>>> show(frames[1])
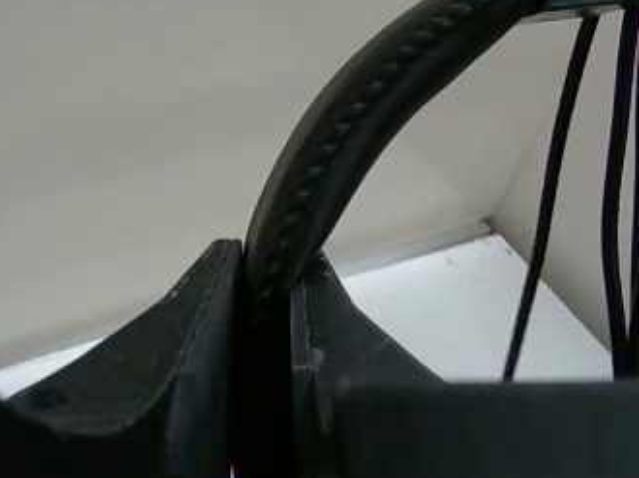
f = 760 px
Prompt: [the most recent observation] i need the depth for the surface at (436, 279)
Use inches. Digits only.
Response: 38.9

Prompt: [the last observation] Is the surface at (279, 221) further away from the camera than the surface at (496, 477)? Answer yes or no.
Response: yes

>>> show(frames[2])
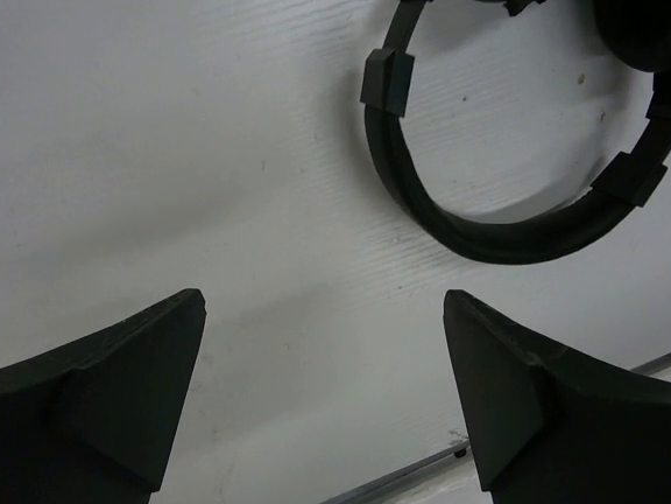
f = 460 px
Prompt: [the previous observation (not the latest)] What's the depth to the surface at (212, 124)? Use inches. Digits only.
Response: 26.7

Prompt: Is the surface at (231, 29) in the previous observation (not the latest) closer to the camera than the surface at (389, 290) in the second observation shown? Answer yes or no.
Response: no

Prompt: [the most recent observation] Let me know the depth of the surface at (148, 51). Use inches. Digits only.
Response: 8.1

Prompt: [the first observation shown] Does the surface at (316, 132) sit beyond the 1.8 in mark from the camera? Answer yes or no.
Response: yes

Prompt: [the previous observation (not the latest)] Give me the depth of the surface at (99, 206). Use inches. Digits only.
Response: 26.6

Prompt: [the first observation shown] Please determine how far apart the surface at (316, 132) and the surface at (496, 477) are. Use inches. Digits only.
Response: 3.4

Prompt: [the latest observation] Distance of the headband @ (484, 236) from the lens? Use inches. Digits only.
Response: 9.4

